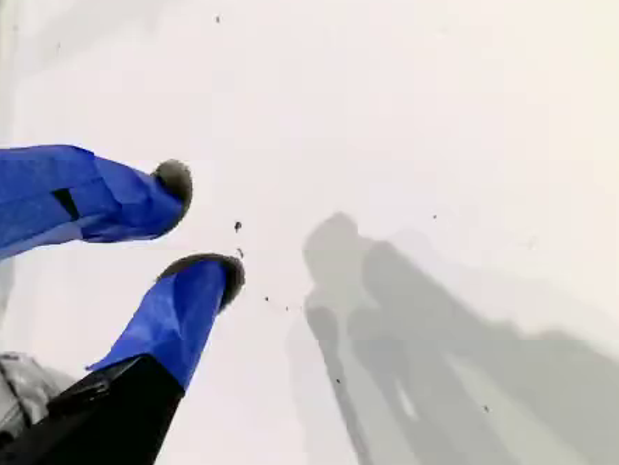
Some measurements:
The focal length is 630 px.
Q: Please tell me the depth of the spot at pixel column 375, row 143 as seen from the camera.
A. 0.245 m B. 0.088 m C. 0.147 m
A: C
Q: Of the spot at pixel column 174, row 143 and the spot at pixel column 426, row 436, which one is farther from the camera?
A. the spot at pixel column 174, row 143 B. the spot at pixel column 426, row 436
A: A
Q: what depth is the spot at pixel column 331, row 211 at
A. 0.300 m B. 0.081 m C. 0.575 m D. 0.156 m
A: D
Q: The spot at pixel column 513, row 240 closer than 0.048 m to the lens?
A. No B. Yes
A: A
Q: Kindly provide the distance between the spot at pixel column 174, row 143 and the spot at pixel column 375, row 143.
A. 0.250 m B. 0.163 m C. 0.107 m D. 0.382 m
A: C
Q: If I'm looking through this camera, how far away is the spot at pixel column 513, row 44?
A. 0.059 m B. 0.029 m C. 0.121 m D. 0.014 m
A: C
